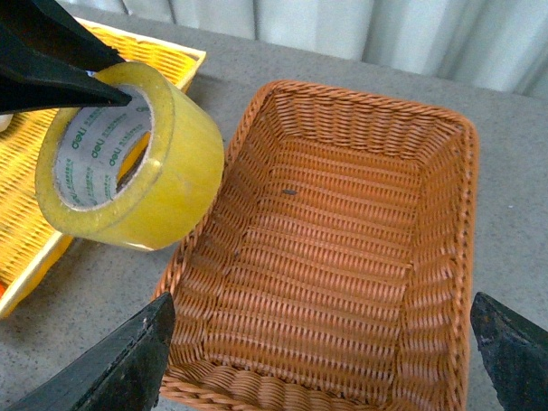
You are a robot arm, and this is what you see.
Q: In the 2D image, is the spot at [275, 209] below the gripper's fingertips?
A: No.
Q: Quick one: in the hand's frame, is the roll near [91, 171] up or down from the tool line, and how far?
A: Down by 0.023 m.
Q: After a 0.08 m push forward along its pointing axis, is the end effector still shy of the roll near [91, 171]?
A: Yes.
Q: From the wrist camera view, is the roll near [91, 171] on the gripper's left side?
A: Yes.
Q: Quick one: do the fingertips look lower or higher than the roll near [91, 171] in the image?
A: Lower.
